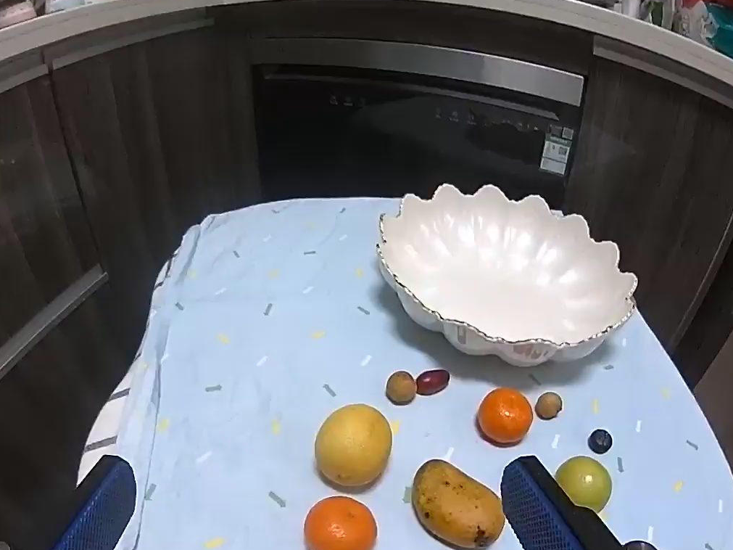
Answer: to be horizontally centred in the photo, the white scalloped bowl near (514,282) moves left.
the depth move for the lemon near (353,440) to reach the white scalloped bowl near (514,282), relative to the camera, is farther
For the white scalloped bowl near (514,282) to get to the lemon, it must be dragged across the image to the left.
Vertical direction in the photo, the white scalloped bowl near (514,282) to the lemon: down.
